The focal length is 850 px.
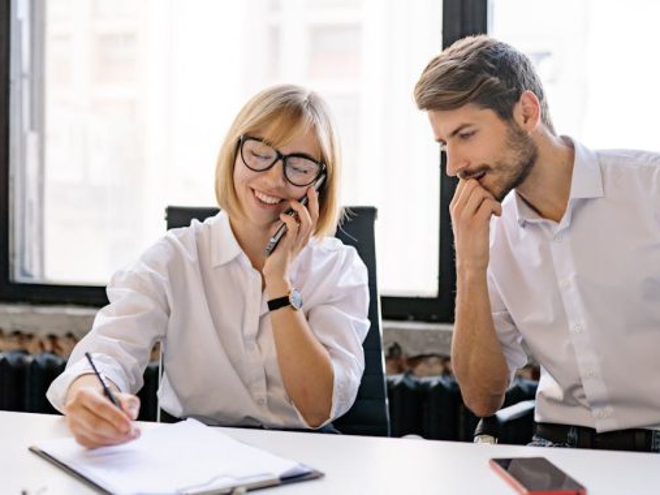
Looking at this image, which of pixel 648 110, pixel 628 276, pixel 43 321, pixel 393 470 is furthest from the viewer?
pixel 43 321

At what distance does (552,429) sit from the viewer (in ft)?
5.56

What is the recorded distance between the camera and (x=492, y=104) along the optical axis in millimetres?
1659

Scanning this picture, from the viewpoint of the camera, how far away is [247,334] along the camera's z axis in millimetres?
1744

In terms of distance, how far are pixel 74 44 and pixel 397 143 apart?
1.16 metres

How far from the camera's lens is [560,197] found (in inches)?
66.5

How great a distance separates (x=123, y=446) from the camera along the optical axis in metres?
1.20

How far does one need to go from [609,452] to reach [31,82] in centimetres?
239

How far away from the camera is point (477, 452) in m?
1.19

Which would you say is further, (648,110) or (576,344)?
(648,110)

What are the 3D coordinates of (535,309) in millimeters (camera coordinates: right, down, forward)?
(414, 125, 1695)

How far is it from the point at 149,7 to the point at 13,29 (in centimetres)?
49

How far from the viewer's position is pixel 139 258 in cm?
177

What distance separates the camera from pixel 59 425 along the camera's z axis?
4.47 feet

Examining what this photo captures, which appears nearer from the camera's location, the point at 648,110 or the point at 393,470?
the point at 393,470

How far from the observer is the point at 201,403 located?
5.64 feet

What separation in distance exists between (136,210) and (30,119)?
0.52 meters

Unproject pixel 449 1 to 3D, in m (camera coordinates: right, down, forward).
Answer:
(0.34, -0.70, 2.41)

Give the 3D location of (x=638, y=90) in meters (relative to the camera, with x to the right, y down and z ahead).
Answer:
(0.84, -0.43, 2.27)

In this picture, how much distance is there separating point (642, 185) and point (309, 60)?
125 centimetres

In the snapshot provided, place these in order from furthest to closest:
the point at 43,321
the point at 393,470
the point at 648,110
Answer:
the point at 43,321 > the point at 648,110 > the point at 393,470

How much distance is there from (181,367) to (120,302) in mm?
195

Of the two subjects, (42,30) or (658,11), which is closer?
(658,11)
